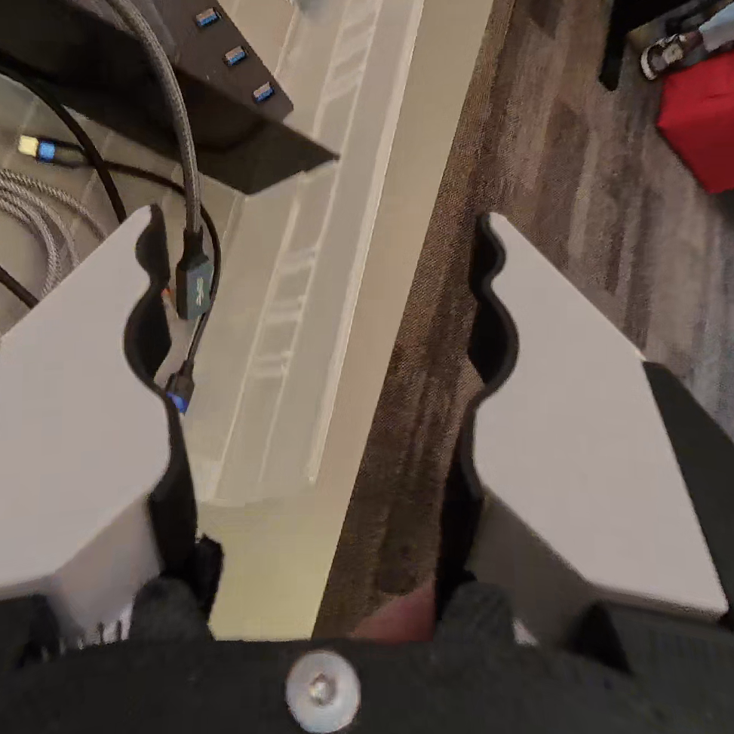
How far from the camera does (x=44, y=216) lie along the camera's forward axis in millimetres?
247

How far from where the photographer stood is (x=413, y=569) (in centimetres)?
140.8

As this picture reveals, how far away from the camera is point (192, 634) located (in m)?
0.060

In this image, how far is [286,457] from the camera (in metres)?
0.220

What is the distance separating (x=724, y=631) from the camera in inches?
2.61

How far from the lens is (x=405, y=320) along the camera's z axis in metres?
1.420

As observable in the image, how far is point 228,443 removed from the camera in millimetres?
250
